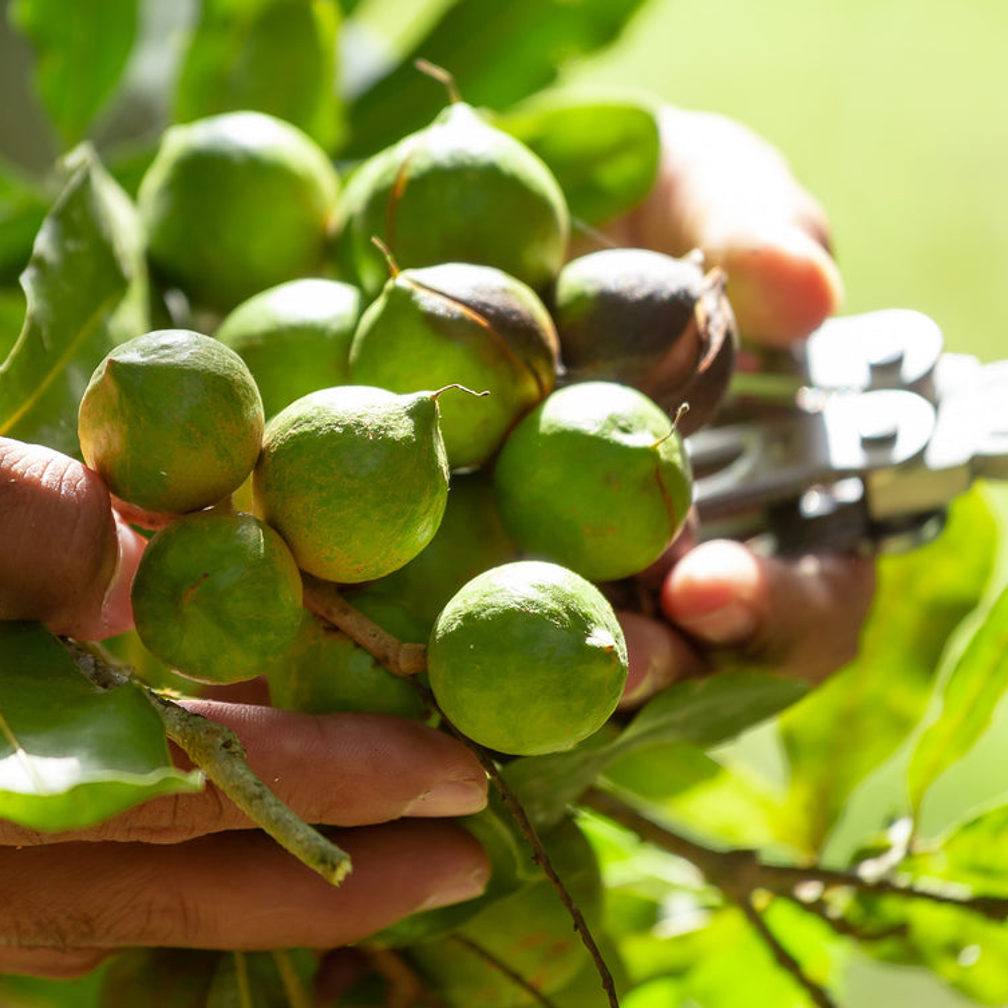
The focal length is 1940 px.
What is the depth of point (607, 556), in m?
0.264
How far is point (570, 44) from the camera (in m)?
0.378
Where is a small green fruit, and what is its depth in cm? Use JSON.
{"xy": [453, 205], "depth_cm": 28.4}
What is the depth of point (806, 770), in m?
0.358
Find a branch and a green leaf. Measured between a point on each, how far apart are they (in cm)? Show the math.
Branch: at (779, 873), depth ≈ 32.0 cm
Green leaf: at (889, 667), depth ≈ 35.4 cm
Gap across the image ≈ 4.1 cm
Depth gap = 35.4 − 32.0 = 3.4 cm
Distance = √(gap across the image² + depth gap²) = √(4.1² + 3.4²) = 5.3 cm
